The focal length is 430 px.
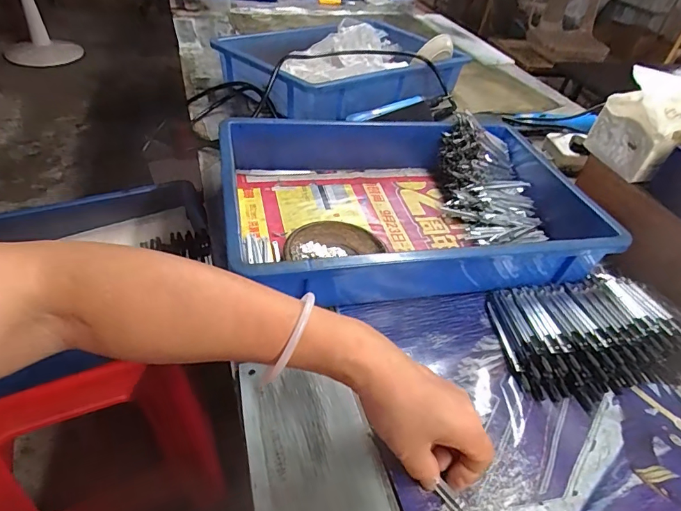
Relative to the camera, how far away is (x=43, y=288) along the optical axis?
9.73 inches

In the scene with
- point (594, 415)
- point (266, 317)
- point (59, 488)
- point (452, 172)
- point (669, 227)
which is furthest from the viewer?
point (59, 488)

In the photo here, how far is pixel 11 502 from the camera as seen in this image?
596 millimetres

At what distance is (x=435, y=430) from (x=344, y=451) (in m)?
0.085

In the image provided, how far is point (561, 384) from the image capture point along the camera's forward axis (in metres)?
0.408

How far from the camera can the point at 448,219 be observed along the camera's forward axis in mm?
577

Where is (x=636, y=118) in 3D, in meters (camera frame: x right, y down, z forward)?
(0.338, -0.157, 0.495)

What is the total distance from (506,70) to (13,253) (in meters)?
1.062

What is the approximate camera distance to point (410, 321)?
453 millimetres

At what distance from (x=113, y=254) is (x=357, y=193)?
1.252ft

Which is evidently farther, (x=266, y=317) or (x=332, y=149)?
(x=332, y=149)

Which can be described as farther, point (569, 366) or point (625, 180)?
point (625, 180)

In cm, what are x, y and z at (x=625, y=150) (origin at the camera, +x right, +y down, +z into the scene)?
(33.6, -12.4, 51.0)

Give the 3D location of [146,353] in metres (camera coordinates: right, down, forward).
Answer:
(-0.123, 0.062, 0.275)

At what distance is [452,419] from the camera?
0.938 ft

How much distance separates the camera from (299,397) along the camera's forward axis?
1.203 feet

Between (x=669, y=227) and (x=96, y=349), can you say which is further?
(x=669, y=227)

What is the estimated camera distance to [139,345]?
0.881 feet

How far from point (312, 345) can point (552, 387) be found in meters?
0.261

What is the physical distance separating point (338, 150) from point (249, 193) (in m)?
0.146

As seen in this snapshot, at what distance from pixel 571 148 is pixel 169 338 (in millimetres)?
690

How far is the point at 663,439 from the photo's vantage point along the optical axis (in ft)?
1.266

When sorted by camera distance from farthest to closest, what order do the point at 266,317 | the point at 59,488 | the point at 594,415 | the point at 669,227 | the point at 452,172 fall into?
the point at 59,488 → the point at 452,172 → the point at 669,227 → the point at 594,415 → the point at 266,317
